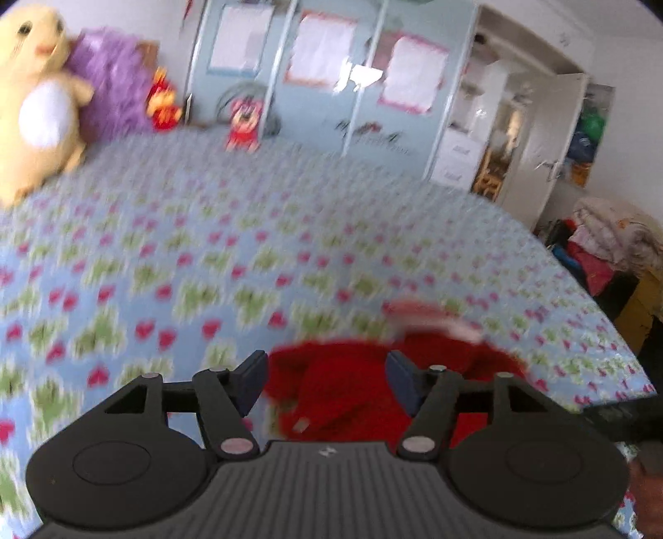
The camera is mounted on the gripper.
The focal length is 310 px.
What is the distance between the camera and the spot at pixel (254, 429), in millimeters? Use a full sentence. The spot at pixel (254, 429) appears at a camera distance of 289 mm.
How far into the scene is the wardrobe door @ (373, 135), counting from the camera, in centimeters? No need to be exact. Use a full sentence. The wardrobe door @ (373, 135) appears at a camera distance of 217 cm.
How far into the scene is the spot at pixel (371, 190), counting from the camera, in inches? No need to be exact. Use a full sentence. The spot at pixel (371, 190) appears at a camera distance of 42 in.
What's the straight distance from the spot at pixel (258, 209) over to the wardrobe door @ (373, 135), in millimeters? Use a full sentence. The direct distance between the spot at pixel (258, 209) and the wardrobe door @ (373, 135) works out to 1801 mm.
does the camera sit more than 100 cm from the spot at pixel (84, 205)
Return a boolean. false
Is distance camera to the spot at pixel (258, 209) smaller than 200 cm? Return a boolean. true
